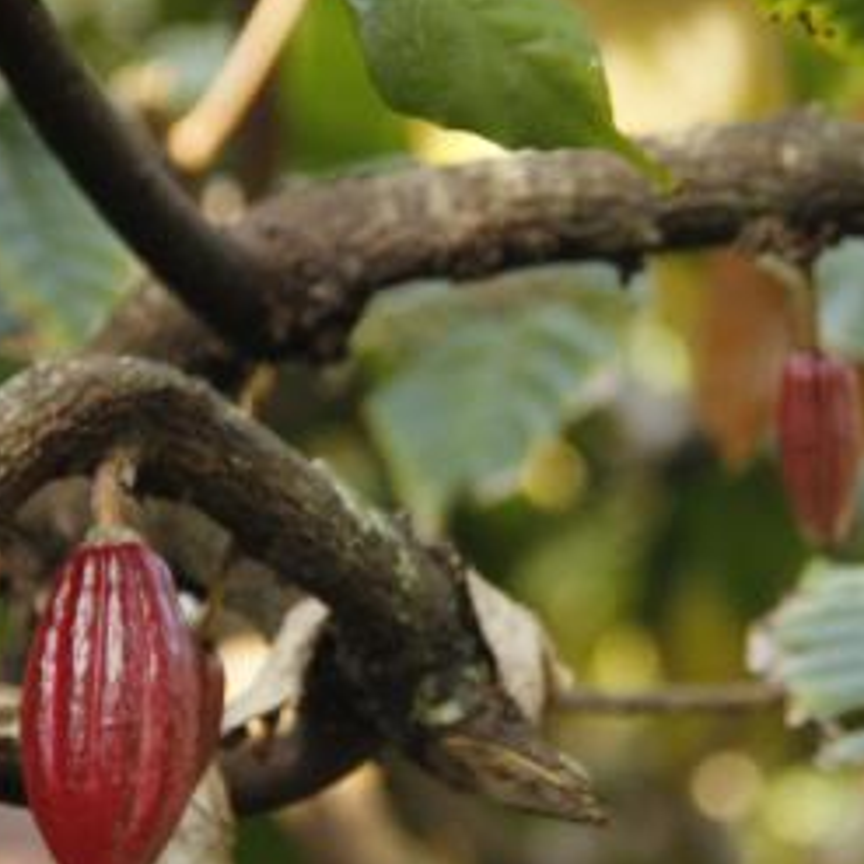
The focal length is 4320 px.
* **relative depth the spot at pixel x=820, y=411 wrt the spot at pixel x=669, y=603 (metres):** -0.90
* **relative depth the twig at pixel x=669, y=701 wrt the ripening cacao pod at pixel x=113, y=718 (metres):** 0.63
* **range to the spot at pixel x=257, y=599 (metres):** 1.63
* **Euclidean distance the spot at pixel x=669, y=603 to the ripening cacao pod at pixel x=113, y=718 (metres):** 1.27
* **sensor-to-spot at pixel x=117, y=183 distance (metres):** 1.58
